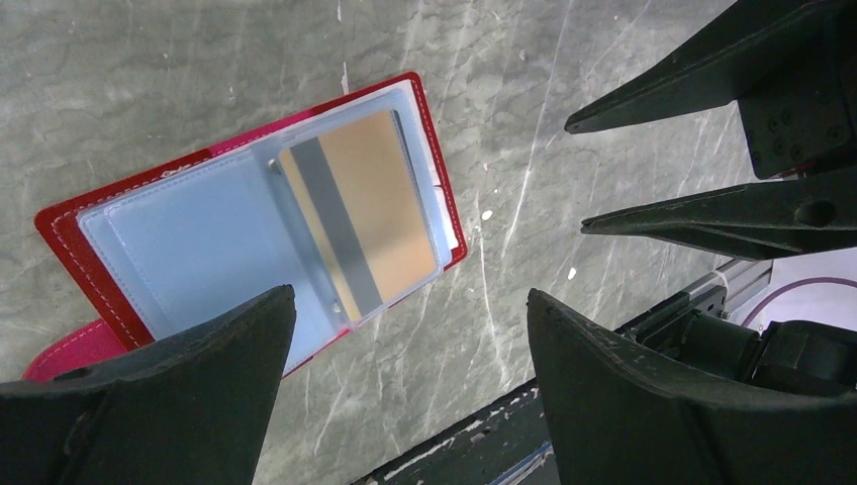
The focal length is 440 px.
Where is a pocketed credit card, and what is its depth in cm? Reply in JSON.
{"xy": [347, 171], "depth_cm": 19.0}
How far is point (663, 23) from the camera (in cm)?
33.7
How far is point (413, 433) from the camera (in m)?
0.264
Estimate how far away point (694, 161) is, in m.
0.418
